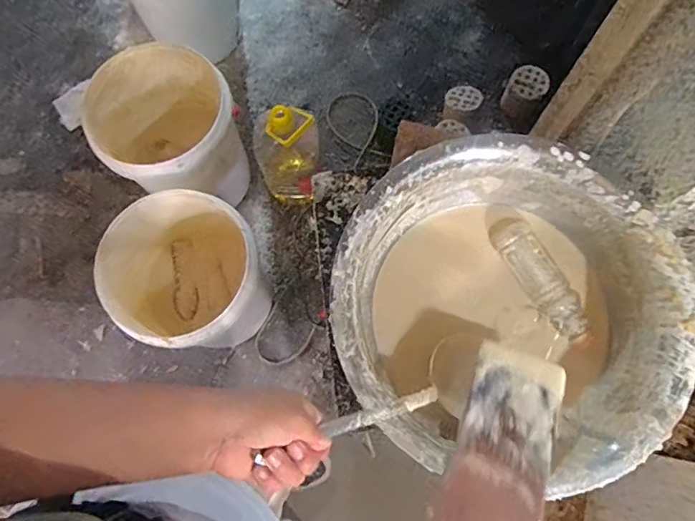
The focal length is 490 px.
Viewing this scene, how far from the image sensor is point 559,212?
70.0 cm

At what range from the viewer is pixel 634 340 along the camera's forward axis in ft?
2.057

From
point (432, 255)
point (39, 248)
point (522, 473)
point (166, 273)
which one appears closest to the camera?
point (522, 473)

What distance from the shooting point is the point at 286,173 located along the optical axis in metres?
1.263

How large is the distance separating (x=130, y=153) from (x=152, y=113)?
0.376ft

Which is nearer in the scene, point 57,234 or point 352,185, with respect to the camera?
point 352,185

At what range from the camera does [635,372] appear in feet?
1.993

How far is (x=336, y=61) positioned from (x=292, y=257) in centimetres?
60.5

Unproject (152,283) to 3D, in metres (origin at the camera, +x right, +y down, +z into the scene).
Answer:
(-0.429, 0.050, 1.083)

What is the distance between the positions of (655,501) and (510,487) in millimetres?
542

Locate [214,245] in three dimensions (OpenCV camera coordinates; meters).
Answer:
(-0.298, -0.033, 1.106)

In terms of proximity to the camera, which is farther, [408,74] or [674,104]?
[408,74]

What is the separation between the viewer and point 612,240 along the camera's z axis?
655 millimetres

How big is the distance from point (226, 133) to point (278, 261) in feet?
1.195

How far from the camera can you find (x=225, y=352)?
3.932ft

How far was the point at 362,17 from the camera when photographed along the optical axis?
1456mm

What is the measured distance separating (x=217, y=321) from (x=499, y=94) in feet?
3.260

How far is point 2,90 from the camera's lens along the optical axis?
1.328 meters

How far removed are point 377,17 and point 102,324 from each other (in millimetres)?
1130

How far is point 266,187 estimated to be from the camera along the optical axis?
4.195ft

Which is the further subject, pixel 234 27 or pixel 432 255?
pixel 234 27

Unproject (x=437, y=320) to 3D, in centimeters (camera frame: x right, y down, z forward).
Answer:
(12.0, 8.0, 66.0)

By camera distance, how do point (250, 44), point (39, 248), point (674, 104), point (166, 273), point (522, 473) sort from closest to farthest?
1. point (522, 473)
2. point (674, 104)
3. point (166, 273)
4. point (39, 248)
5. point (250, 44)
